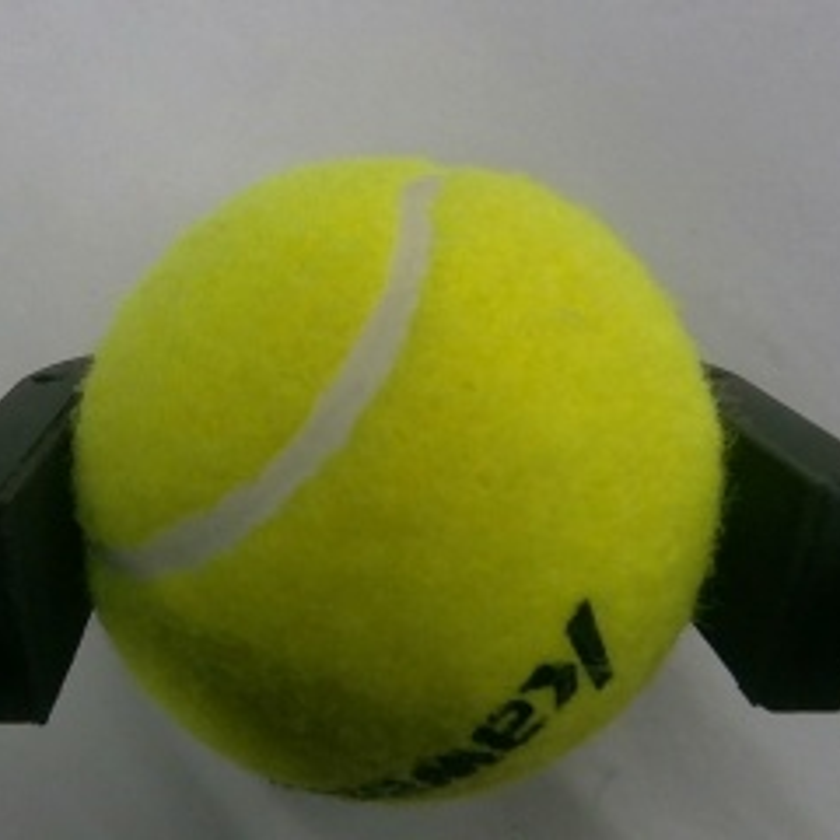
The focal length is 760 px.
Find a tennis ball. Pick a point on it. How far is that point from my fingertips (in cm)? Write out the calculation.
Where the fingertips would meet: pixel (376, 478), depth ≈ 11.2 cm
Tennis ball: pixel (397, 428), depth ≈ 6.4 cm
Forward = object depth - fingertip depth = 6.4 - 11.2 = -4.8 cm
Right of the fingertips ≈ -0.2 cm
Down from the fingertips ≈ -0.8 cm
Distance = √(forward² + right² + down²) = √((-4.8)² + (-0.2)² + (-0.8)²) = 4.9 cm
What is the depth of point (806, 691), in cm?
7.9
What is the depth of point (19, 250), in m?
0.123
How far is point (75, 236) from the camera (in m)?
0.123
